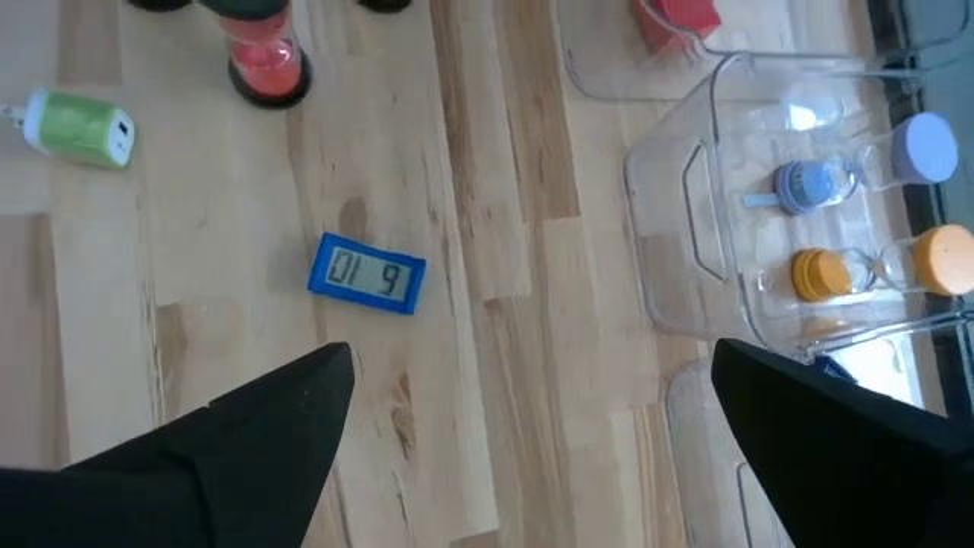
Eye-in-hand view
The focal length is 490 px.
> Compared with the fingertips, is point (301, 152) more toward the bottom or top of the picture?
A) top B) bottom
A
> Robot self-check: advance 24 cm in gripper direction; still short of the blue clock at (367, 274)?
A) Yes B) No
B
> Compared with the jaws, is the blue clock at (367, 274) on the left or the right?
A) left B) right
A
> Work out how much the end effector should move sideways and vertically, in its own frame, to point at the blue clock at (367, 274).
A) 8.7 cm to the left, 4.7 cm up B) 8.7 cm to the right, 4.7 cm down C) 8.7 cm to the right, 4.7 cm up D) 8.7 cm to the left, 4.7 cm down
D
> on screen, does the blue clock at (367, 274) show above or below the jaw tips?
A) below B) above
B
